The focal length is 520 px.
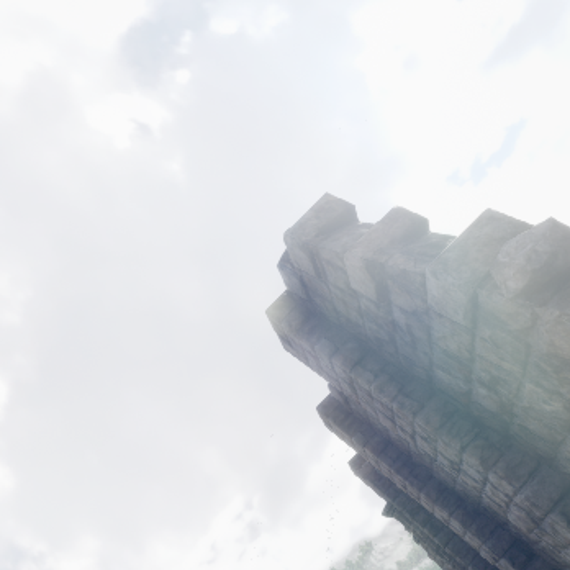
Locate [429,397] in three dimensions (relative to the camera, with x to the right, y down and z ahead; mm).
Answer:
(1732, 1422, 6561)

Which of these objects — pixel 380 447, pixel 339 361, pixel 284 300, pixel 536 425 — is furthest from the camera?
pixel 380 447

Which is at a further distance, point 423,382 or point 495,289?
point 423,382

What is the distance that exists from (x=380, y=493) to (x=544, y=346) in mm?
12366

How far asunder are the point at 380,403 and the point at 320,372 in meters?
1.44

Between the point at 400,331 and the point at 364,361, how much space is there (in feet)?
4.09

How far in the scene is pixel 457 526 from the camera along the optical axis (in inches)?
384

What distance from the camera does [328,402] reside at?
37.5 ft

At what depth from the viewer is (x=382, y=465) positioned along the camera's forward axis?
10742mm

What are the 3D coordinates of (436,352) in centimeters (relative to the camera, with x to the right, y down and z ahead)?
(154, 76, 567)

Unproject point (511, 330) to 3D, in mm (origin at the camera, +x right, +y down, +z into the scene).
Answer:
(1731, 395, 4342)

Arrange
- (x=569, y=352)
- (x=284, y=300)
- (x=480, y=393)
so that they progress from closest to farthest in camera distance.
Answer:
1. (x=569, y=352)
2. (x=480, y=393)
3. (x=284, y=300)

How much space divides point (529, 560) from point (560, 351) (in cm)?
668

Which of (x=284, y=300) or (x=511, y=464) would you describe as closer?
(x=511, y=464)

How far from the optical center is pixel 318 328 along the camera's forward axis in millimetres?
7530

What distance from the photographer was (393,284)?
520cm

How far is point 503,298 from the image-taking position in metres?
4.11

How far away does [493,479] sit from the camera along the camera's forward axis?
602cm

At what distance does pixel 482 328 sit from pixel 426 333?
2.92 ft

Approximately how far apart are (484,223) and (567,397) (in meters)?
1.55

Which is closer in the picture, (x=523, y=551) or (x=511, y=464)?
(x=511, y=464)

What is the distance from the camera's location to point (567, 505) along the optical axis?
5.55 m

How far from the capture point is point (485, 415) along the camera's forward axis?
5.96 metres
